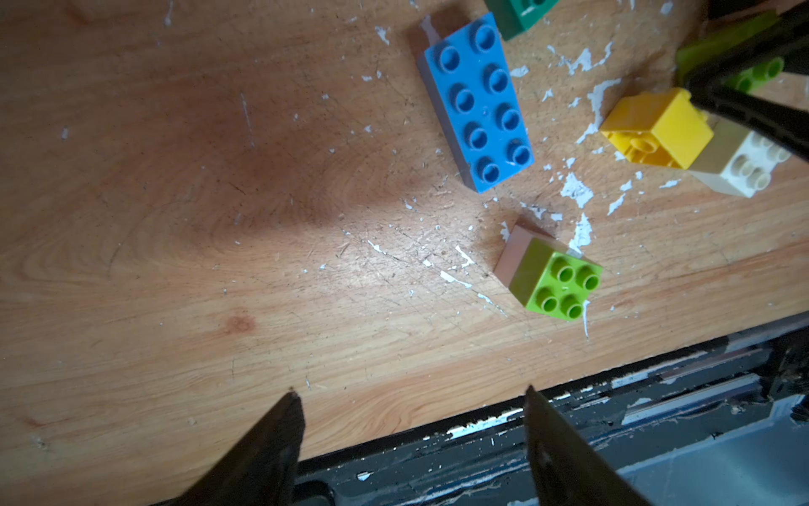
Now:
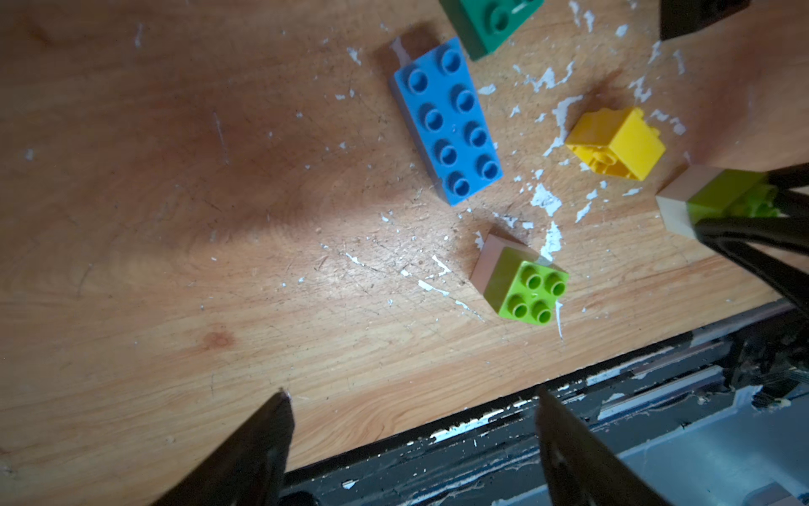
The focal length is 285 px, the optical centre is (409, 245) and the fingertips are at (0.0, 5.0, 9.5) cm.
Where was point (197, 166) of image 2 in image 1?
[223, 148]
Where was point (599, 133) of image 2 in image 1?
[639, 118]
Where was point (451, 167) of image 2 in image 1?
[480, 151]
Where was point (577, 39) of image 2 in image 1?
[618, 17]
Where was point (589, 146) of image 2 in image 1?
[627, 132]
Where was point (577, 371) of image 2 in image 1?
[603, 372]
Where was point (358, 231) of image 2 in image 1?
[381, 219]
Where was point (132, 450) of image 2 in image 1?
[156, 429]
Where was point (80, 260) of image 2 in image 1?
[110, 239]
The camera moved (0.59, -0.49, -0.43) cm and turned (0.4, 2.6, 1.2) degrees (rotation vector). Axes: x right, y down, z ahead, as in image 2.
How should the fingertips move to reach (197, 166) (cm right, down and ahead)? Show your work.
Same point in image 1: (223, 148)
Lens distortion: small, but non-square pixels can throw off triangulation
Estimated depth ≈ 13.3 cm
Right of the camera ≈ -10.0 cm
Down from the camera ≈ -3.5 cm
Offset = (right, down, depth) - fingertips = (-10.0, -3.5, 13.3) - (0.0, 5.0, 9.5) = (-10.0, -8.5, 3.8) cm
Is that point where the fingertips would close? no
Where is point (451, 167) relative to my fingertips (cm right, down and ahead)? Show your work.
Same point in image 1: (480, 151)
Lens distortion: small
Corrected for the turn = (480, 151) rotated by (-0.4, -2.6, -1.2) degrees = (464, 153)
Disparity in y = 153 - 167 = -14 px
Pixels from centre = 153 - 245 = -92 px
Depth = (focal length · move down - pixels from centre · move ahead) / disparity = (285 · (-0.49) - (-92) · (-0.43)) / (-14) = (-139.65 - 39.56) / (-14) = -179.21 / (-14) = 12.8 cm
Right of the camera ≈ 1.9 cm
Down from the camera ≈ -3.3 cm
Offset = (right, down, depth) - fingertips = (1.9, -3.3, 12.8) - (0.0, 5.0, 9.5) = (1.9, -8.3, 3.3) cm
Is that point where the fingertips would close? no
